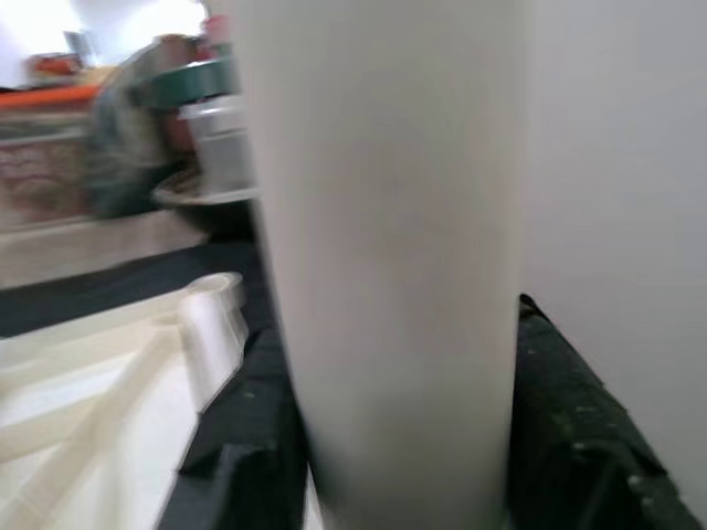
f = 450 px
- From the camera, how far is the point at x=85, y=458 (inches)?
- Close to 13.6 in.
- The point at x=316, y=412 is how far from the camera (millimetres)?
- I'd say 61 mm.
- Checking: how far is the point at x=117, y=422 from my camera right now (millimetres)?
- I'd say 376 mm.
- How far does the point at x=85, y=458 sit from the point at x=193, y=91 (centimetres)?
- Estimated: 55.3 cm.
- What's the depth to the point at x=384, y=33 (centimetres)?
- Looks like 5.1 cm.
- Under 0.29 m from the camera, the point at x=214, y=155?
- No.
